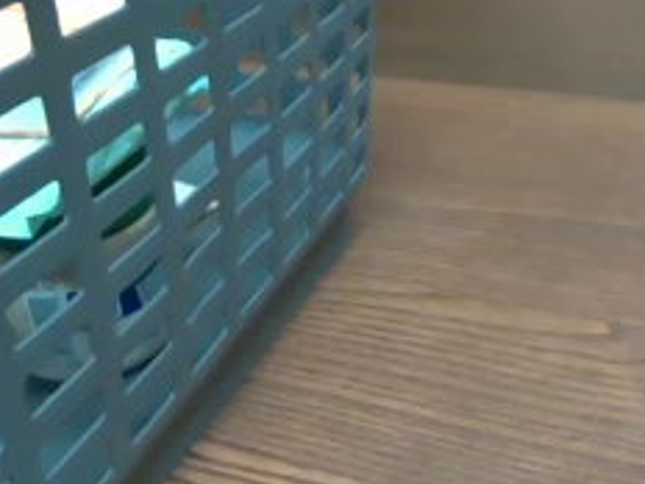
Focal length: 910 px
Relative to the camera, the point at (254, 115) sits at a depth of 36.3 cm.
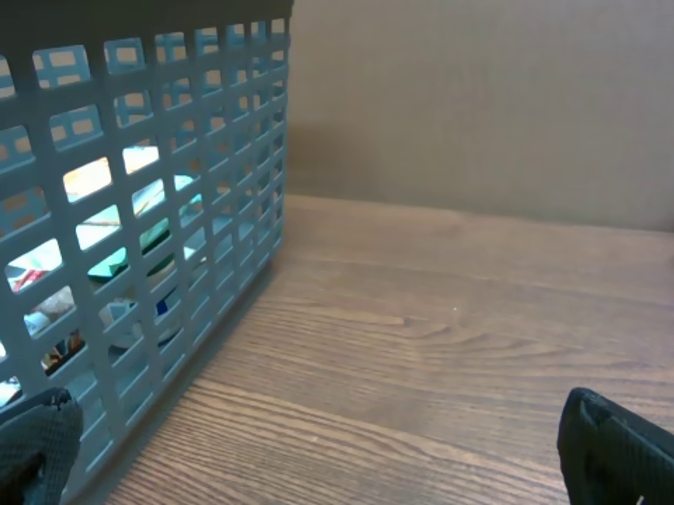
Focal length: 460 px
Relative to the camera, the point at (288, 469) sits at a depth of 27.2 cm.
